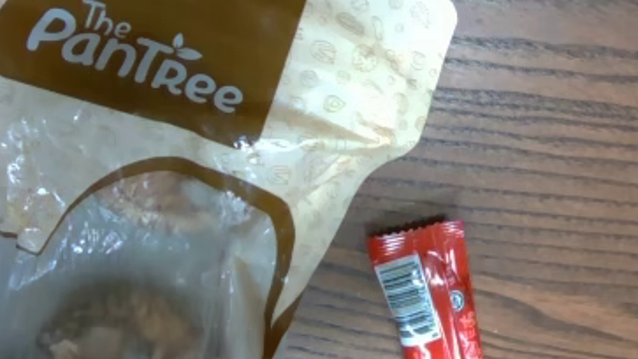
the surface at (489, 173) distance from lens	7.8 inches
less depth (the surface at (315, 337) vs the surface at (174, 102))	the surface at (174, 102)
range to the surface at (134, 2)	6.4 inches
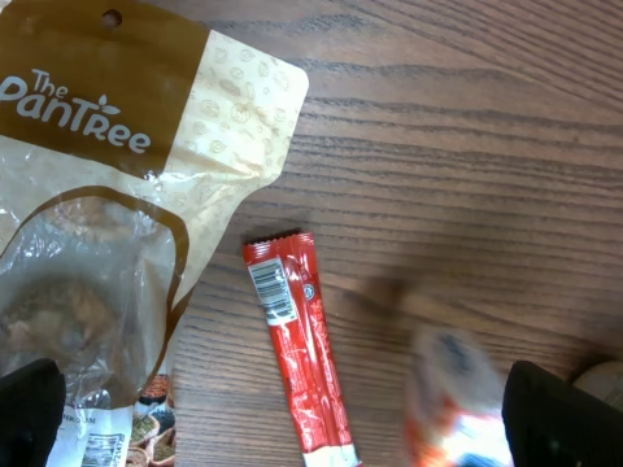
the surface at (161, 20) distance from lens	6.0 inches
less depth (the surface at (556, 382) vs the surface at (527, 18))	the surface at (556, 382)
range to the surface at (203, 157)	6.2 inches
